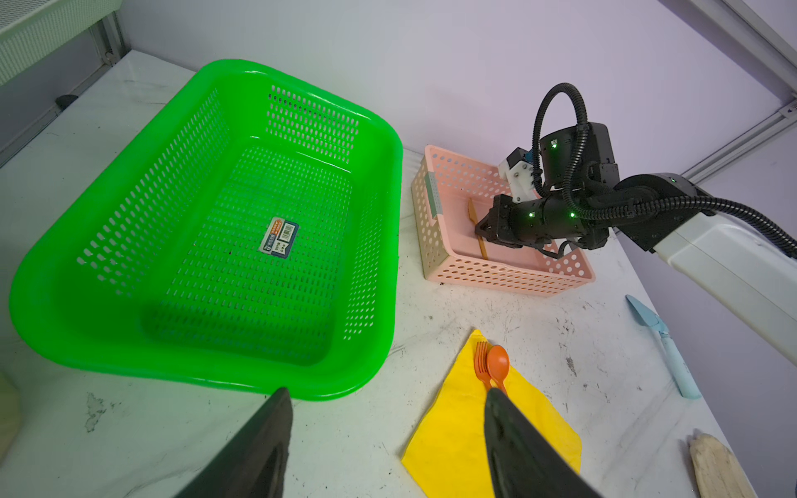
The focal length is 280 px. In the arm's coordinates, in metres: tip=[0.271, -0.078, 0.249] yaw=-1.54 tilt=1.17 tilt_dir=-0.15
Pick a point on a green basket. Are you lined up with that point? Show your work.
Green basket: at (147, 291)
Spot straight below the gripper: (295, 455)
Gap right in the image: about -0.167 m
Gap up in the image: about 0.122 m
Image right, in the arm's axes = (cos(yaw), sin(yaw)) = (cos(-1.54), sin(-1.54)) = (0.031, -1.000)
Image up, in the arm's axes = (-sin(yaw), cos(yaw)) = (1.000, 0.031)
Move = gap right * image right + gap up * image up = -0.167 * (0.031, -1.000) + 0.122 * (1.000, 0.031) = (0.117, 0.171) m
Goal = tip + move = (0.271, -0.078) + (0.117, 0.171) = (0.388, 0.093) m
Distance to move = sqrt(0.117^2 + 0.171^2) = 0.207 m
Lined up (within 0.02 m)? 0.207 >= 0.02, so no
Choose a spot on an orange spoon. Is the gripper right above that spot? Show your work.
Orange spoon: at (496, 357)
Spot straight below the gripper: (295, 455)
Gap right in the image: about 0.246 m
Gap up in the image: about 0.104 m
Image right, in the arm's axes = (cos(yaw), sin(yaw)) = (cos(-1.54), sin(-1.54)) = (0.031, -1.000)
Image up, in the arm's axes = (-sin(yaw), cos(yaw)) = (1.000, 0.031)
Move = gap right * image right + gap up * image up = 0.246 * (0.031, -1.000) + 0.104 * (1.000, 0.031) = (0.112, -0.243) m
Goal = tip + move = (0.271, -0.078) + (0.112, -0.243) = (0.383, -0.321) m
Distance to move = sqrt(0.112^2 + (-0.243)^2) = 0.268 m
Lined up (within 0.02 m)? 0.268 >= 0.02, so no
